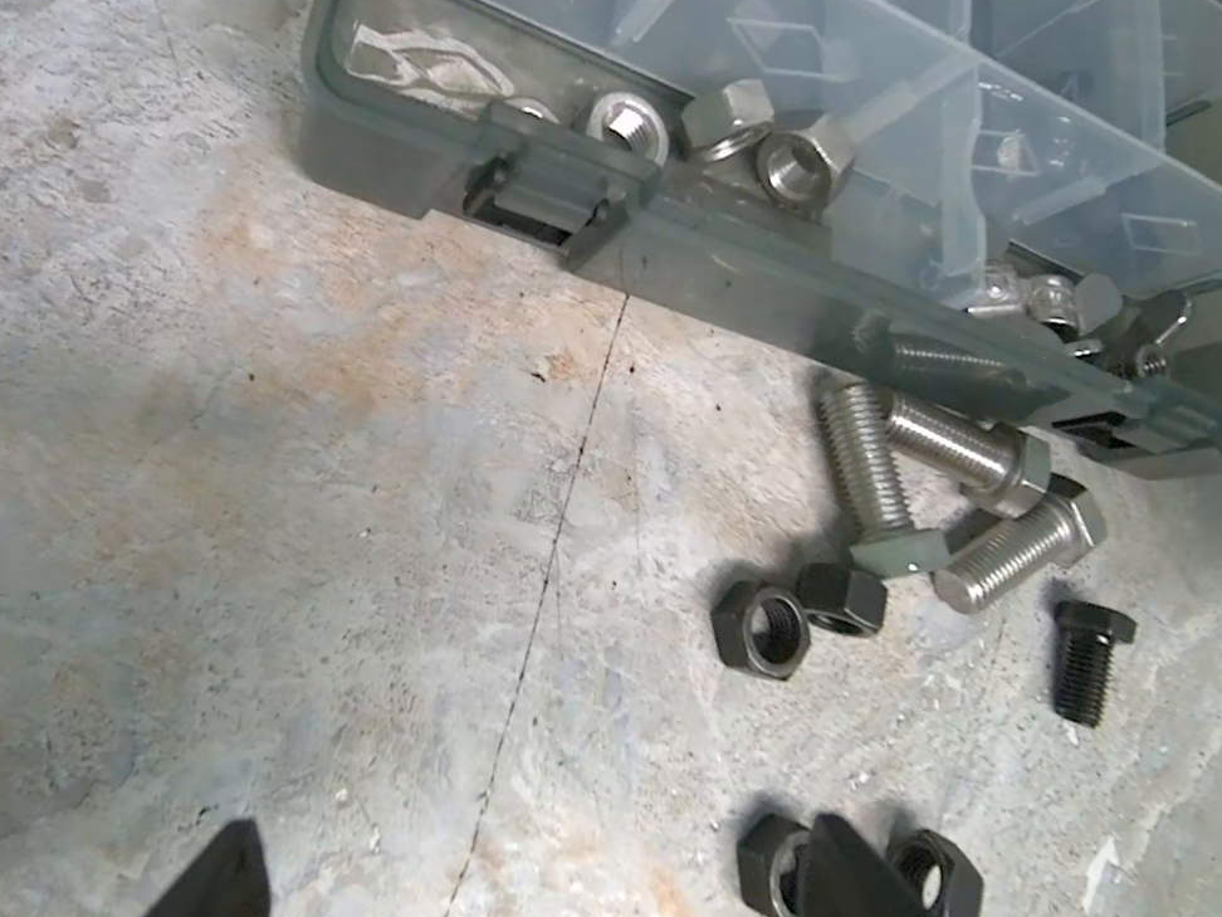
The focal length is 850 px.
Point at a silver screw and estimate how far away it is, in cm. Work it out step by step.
Location: (1060, 528)
Edge pixels: (950, 607), (1093, 499)
Size in pixels = √((1093 − 950)² + (607 − 499)²) = 179 px
True size ≈ 5.2 cm
Depth = focal length × true size / size in pixels = 850 × 5.2 / 179 = 24.7 cm
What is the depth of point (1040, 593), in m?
0.26
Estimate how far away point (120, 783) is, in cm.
15.9
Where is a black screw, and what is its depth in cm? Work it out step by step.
Location: (1094, 628)
Edge pixels: (1063, 717), (1100, 606)
Size in pixels = √((1100 − 1063)² + (717 − 606)²) = 117 px
True size ≈ 3.3 cm
Depth = focal length × true size / size in pixels = 850 × 3.3 / 117 = 24.0 cm
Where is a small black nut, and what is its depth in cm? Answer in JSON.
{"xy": [925, 859], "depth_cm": 21.3}
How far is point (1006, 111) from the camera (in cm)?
22.4
